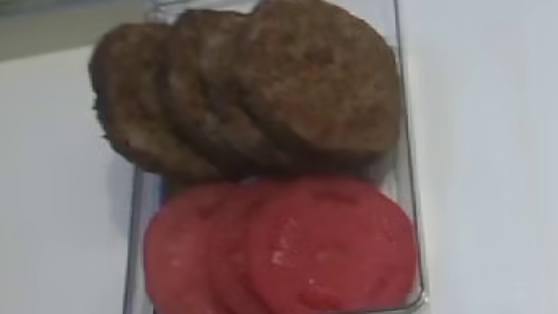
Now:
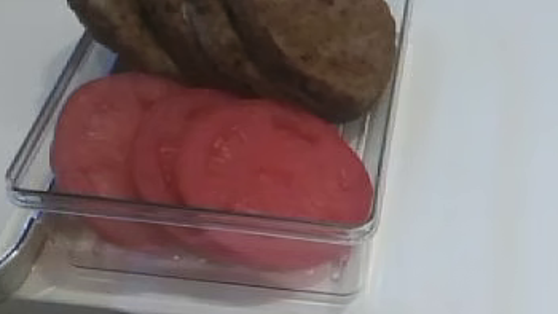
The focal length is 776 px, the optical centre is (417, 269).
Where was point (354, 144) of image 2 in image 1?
[386, 186]
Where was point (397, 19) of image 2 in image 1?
[394, 46]
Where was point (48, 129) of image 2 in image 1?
[139, 269]
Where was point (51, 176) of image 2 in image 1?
[152, 307]
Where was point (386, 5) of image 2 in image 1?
[380, 38]
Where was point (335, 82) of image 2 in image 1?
[356, 142]
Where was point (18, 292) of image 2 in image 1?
out of view
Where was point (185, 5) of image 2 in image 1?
[209, 116]
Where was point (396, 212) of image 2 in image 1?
[439, 240]
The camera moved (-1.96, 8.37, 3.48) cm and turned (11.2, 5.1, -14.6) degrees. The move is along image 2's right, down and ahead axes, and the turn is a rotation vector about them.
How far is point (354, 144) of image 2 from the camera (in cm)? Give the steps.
Match in image 1: (386, 186)
Lens distortion: small
Without the rotation = (386, 186) rotated by (-11.2, -5.1, 14.6) degrees = (320, 323)
Shift in y = 323 - 144 = 179 px
Pixels from centre = 323 - 269 = 54 px
Depth = (focal length * move down - pixels from centre * move ahead) / shift = (776 * 8.37 - 54 * 3.48) / 179 = (6495.12 - 187.92) / 179 = 6307.2 / 179 = 35.2 cm
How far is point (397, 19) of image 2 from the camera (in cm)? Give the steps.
Match in image 1: (394, 46)
Lens distortion: small
Without the rotation = (394, 46) rotated by (-11.2, -5.1, 14.6) degrees = (364, 194)
Shift in y = 194 - 19 = 175 px
Pixels from centre = 194 - 269 = -75 px
Depth = (focal length * move down - pixels from centre * move ahead) / shift = (776 * 8.37 - (-75) * 3.48) / 175 = (6495.12 - (-261)) / 175 = 6756.12 / 175 = 38.6 cm
